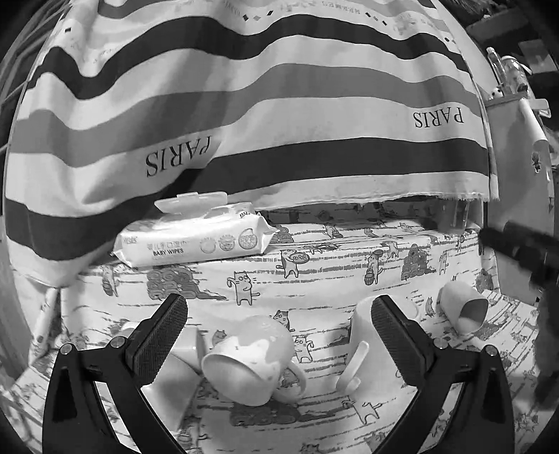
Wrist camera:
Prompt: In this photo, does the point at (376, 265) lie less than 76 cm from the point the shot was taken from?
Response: Yep

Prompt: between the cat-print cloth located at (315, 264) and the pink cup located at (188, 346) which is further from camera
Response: The cat-print cloth

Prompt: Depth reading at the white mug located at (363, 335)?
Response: 18.3 cm

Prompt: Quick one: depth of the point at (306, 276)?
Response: 29.4 cm

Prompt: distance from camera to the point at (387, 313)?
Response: 9.0 cm

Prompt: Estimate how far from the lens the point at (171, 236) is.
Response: 24.0 cm

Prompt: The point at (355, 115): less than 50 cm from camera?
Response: Yep

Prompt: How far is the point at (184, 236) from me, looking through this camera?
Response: 24.4 cm

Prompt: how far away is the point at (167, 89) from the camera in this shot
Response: 20.7 cm

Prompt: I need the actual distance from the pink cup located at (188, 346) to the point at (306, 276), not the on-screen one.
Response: 18.2 cm

